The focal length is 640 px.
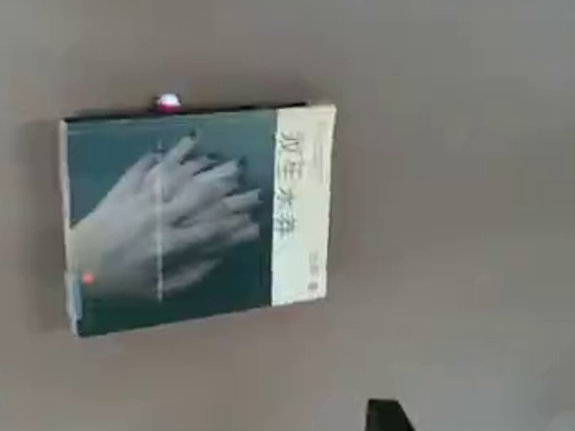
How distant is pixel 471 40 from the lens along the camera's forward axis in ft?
1.781

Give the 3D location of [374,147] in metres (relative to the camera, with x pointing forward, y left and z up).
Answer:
(0.543, -0.071, 0.057)

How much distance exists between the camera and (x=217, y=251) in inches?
19.40

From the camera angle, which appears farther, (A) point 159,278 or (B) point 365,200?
(B) point 365,200

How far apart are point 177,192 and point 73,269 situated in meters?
0.092

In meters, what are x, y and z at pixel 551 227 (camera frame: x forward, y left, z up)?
(0.649, -0.252, -0.011)

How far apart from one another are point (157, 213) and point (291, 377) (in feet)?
0.722

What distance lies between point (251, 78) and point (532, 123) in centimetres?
27.1

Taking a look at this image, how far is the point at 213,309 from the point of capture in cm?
50.5

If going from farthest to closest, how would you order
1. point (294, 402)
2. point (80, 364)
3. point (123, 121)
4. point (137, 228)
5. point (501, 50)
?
1. point (294, 402)
2. point (501, 50)
3. point (80, 364)
4. point (137, 228)
5. point (123, 121)

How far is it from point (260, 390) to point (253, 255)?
0.477 feet

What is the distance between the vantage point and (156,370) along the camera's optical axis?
1.748 feet

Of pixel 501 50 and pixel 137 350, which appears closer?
pixel 137 350

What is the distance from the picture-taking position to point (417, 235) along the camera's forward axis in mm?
591

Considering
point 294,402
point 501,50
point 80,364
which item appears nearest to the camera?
point 80,364

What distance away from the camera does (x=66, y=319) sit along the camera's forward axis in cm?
48.8

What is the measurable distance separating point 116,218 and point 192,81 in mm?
115

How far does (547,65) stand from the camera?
22.89 inches

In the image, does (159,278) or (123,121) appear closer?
(123,121)

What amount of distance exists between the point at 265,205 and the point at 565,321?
385 mm

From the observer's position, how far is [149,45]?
1.452 ft

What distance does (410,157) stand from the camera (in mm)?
560

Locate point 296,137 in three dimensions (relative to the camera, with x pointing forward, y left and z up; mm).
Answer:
(495, -6, 60)
